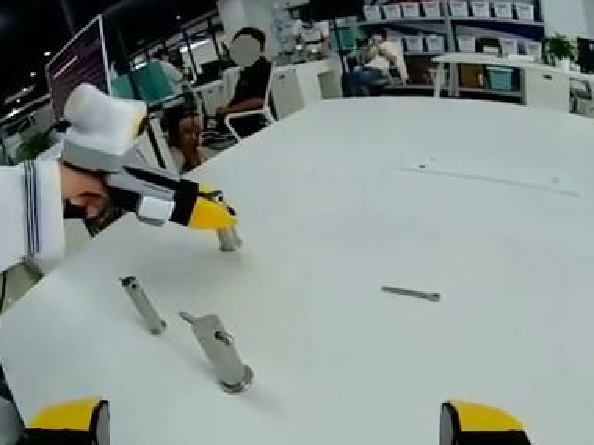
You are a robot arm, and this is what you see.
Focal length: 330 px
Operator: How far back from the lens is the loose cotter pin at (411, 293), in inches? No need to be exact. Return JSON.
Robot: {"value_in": 11}
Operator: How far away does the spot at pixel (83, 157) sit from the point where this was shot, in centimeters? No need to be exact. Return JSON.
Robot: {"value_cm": 25}
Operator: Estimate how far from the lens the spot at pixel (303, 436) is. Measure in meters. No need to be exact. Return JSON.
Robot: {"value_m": 0.18}
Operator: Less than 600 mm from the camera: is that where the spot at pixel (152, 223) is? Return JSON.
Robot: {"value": true}
